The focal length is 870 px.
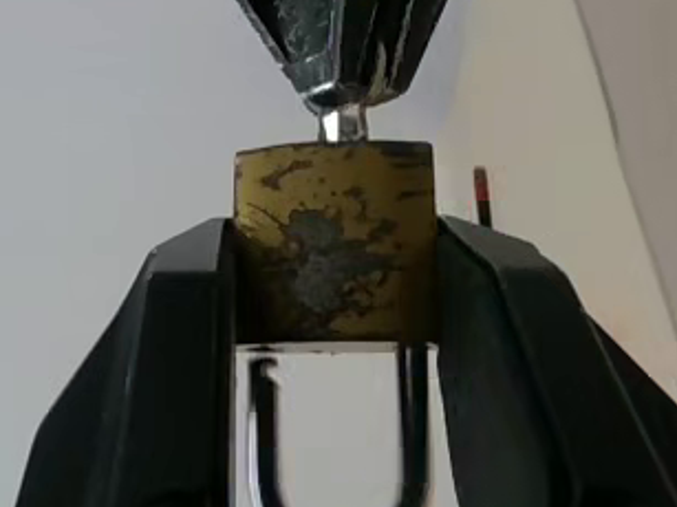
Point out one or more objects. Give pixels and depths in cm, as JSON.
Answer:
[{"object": "brass padlock", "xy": [331, 241], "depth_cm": 9.4}]

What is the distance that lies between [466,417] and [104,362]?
0.115 ft

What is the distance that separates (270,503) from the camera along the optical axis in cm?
10.6

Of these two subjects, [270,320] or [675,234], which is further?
[675,234]

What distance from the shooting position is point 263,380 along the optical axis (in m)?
0.10

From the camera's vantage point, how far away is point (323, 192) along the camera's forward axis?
3.72 inches

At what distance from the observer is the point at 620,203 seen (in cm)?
40.9

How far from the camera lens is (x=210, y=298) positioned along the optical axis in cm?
7.8

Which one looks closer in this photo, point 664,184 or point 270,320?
point 270,320

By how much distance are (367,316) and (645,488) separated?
0.04 m

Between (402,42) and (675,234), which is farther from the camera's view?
(675,234)

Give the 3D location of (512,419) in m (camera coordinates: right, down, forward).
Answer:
(0.014, 0.013, 0.072)

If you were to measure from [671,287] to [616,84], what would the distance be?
0.11 m

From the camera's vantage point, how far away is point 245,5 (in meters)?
0.10

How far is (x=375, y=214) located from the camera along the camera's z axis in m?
0.09

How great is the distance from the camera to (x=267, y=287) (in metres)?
0.09

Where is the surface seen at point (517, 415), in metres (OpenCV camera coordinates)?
(0.014, 0.013, 0.070)

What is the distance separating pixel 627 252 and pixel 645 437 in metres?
0.35
